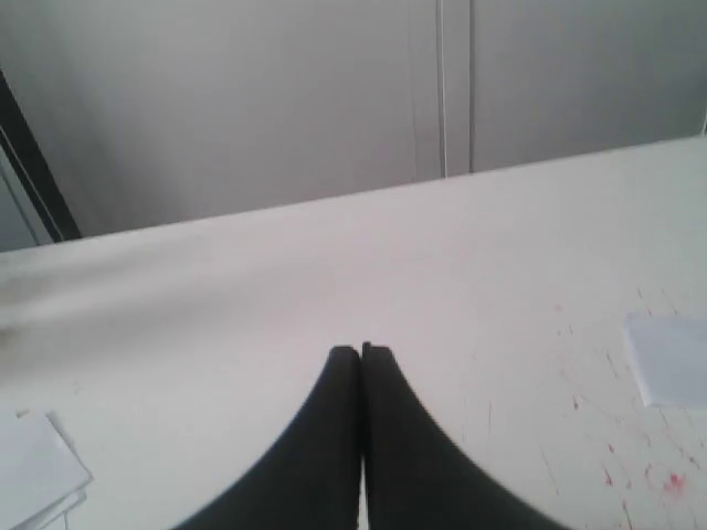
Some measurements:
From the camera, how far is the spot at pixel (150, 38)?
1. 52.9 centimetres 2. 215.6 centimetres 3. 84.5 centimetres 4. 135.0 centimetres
3. 84.5 centimetres

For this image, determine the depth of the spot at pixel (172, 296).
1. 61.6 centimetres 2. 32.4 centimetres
1. 61.6 centimetres

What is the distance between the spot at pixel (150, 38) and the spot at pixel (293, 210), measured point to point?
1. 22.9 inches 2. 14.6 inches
2. 14.6 inches

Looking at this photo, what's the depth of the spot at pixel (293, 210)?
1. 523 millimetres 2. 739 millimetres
2. 739 millimetres

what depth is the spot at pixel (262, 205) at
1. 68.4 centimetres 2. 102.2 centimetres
2. 102.2 centimetres

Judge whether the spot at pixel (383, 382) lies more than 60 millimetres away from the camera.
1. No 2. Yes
2. Yes

